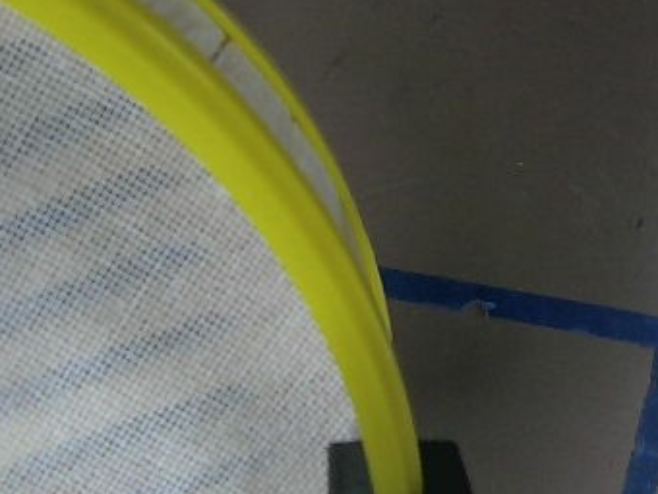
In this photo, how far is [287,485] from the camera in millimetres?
182

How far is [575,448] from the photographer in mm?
290

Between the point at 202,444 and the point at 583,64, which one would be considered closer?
the point at 202,444

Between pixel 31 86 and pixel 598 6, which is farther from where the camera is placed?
pixel 598 6

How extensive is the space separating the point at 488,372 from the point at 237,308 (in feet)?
0.448

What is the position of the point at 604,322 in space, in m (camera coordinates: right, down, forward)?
(0.084, 0.023, 0.276)

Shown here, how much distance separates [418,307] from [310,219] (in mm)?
158

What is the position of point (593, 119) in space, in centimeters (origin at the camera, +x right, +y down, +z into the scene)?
(7.6, -3.7, 25.9)

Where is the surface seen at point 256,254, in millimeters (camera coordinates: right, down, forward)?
(-13, 1, 166)

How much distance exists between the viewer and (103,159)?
0.163m

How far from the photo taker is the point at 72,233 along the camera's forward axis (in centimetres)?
17.0

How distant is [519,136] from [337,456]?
139mm

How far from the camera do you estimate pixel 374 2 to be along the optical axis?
25.8cm

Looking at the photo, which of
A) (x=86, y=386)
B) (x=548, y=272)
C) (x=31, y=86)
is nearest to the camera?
(x=31, y=86)

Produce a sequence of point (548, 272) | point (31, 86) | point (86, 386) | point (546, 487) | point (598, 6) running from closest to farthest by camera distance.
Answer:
point (31, 86)
point (86, 386)
point (598, 6)
point (548, 272)
point (546, 487)

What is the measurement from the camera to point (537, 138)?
0.862 feet

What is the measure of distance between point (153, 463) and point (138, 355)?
23 mm

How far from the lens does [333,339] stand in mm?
137

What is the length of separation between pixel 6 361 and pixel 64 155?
0.046m

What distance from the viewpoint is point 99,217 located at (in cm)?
16.8

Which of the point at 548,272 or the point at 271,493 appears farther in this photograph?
the point at 548,272

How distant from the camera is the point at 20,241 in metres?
0.172

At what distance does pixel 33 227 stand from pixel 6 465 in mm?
51
